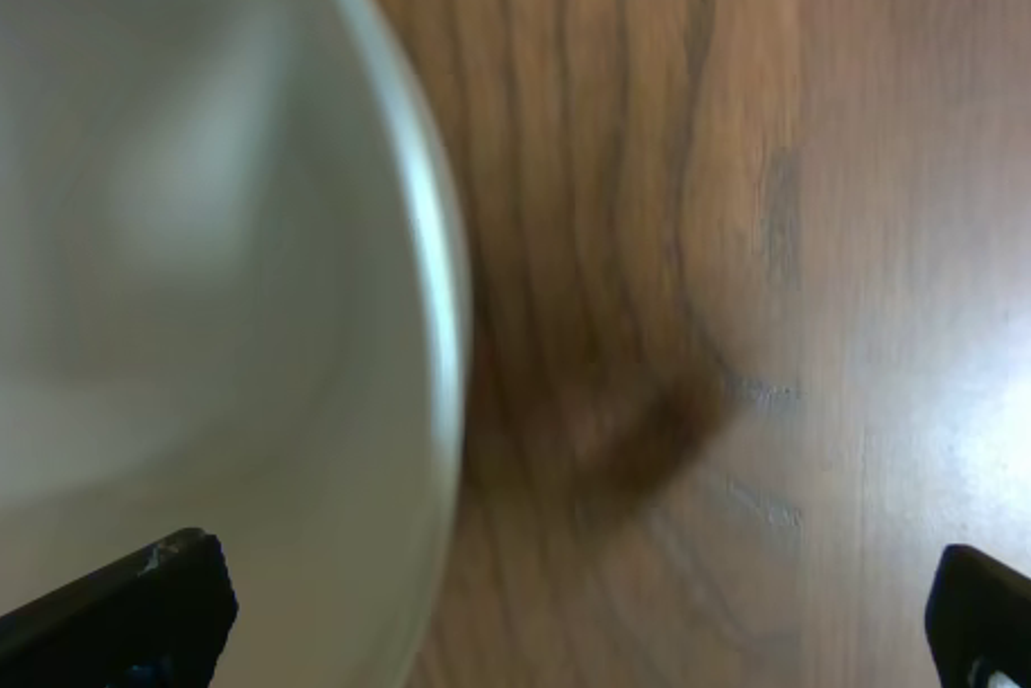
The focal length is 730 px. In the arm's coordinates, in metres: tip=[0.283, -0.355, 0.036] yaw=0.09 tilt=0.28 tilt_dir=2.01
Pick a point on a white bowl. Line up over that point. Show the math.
White bowl: at (161, 289)
Where the gripper would land: (592, 480)
Gap right in the picture ≈ -0.083 m
Gap up in the picture ≈ 0.036 m
Picture right, in the arm's axes = (cos(yaw), sin(yaw)) = (cos(0.09), sin(0.09)) = (0.996, 0.090)
Picture up, in the arm's axes = (-sin(yaw), cos(yaw)) = (-0.090, 0.996)
Move = gap right × picture right + gap up × picture up = -0.083 × (0.996, 0.090) + 0.036 × (-0.090, 0.996) = (-0.086, 0.028) m
Target = tip + move = (0.283, -0.355) + (-0.086, 0.028) = (0.197, -0.327) m
Length of the move = √((-0.086)² + 0.028²) = 0.090 m
Lined up already (within 0.02 m)? 0.090 ≥ 0.02, so no
